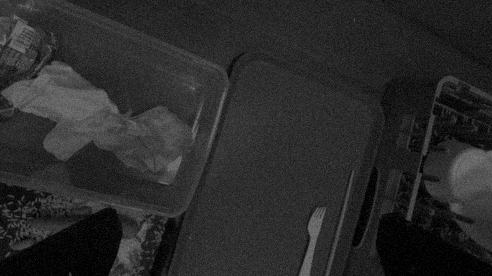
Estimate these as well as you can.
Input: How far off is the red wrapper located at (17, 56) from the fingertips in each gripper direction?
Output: Left: 0.256 meters / up: 0.013 meters / forward: 0.227 meters
